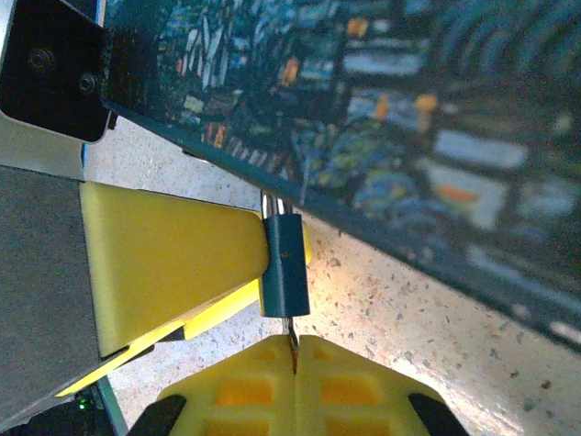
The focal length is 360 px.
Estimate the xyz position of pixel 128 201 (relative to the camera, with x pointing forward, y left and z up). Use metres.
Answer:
(0.072, 0.032, 0.003)

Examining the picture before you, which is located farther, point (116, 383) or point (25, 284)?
point (116, 383)

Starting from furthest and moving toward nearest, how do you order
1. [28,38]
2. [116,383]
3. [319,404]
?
[116,383], [28,38], [319,404]

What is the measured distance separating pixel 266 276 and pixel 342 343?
0.059 meters

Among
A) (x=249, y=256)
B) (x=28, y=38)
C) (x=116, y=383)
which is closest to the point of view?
(x=249, y=256)

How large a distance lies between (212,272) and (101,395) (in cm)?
41.4

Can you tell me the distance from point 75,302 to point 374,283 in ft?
0.290

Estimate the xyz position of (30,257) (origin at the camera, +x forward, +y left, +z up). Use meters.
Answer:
(0.066, 0.048, -0.007)

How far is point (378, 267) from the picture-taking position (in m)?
0.121

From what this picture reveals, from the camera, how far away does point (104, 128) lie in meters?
0.145

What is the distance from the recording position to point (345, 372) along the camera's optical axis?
7.2cm

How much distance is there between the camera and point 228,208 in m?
0.082

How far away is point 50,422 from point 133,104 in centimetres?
42.1

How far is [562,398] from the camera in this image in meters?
0.080

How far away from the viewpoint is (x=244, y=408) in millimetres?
60

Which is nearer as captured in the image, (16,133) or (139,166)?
(16,133)

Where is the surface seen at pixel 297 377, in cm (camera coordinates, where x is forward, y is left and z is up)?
(6.9, -0.1, -3.1)

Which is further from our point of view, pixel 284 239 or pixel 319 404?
pixel 284 239

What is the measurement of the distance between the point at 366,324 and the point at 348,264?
22mm

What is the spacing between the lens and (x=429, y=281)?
0.350 ft

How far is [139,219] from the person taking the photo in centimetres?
7.2

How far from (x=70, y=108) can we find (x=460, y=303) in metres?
0.146

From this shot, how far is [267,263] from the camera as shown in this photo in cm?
8.7
